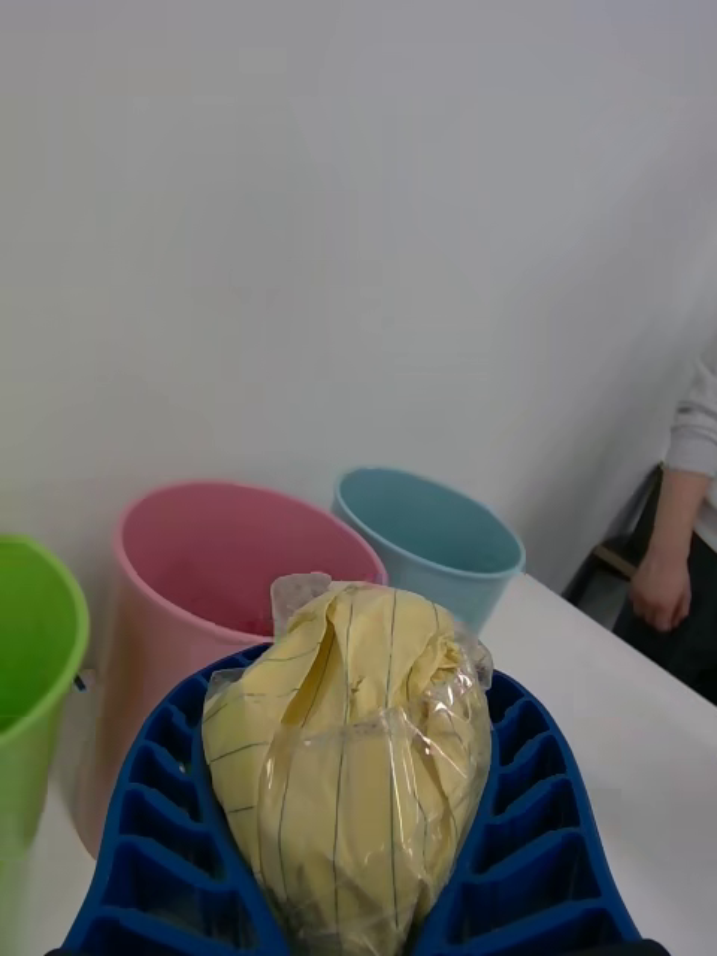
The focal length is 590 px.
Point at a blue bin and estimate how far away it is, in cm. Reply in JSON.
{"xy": [433, 545], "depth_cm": 54.7}
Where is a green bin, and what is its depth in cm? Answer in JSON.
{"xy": [30, 672], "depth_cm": 30.0}
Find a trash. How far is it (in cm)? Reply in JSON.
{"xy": [351, 770], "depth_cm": 8.2}
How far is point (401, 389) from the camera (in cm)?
60.4
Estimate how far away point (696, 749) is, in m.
0.687
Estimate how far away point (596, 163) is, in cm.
64.8
